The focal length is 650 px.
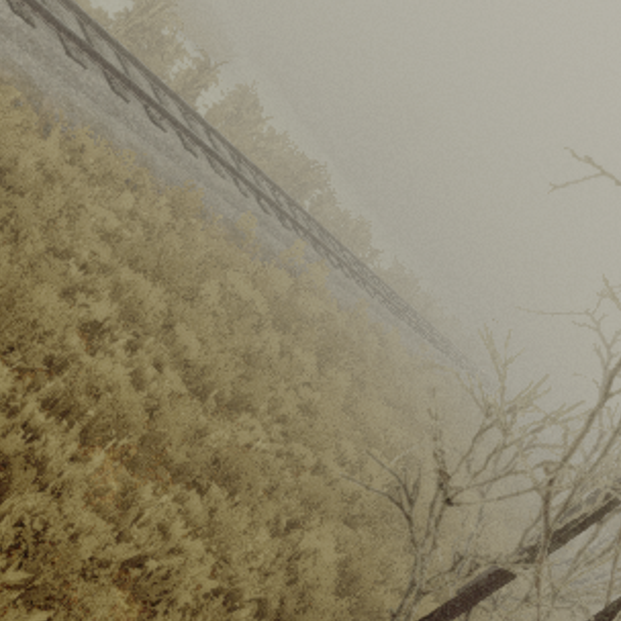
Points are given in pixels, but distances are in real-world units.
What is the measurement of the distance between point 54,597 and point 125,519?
74 centimetres

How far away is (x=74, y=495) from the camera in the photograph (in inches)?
189

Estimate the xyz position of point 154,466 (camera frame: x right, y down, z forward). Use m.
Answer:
(-1.40, 1.41, 6.33)

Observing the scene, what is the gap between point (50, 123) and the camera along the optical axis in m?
8.77

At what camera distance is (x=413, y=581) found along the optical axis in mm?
5682

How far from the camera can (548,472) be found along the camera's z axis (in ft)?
15.9

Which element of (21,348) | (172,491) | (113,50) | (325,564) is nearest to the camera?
(21,348)

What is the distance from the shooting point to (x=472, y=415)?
86.9 ft

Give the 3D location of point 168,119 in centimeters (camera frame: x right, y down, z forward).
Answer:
(-262, -364, 1235)

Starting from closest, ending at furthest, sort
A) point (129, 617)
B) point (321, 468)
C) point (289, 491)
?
1. point (129, 617)
2. point (289, 491)
3. point (321, 468)

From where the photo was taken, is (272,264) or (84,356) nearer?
(84,356)

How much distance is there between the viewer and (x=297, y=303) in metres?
13.8

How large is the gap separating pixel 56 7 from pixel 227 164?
437 cm

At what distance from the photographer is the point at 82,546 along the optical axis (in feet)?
14.2

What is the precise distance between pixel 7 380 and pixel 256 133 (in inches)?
685

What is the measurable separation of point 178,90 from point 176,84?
30 centimetres

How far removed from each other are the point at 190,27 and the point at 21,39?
22127mm

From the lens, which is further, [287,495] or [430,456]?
[430,456]

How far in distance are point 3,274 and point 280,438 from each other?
4.35 m

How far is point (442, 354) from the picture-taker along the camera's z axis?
94.2 ft

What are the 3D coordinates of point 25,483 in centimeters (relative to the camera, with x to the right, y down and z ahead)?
(-183, 110, 458)

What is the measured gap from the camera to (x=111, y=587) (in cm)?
435

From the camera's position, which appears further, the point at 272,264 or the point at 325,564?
the point at 272,264
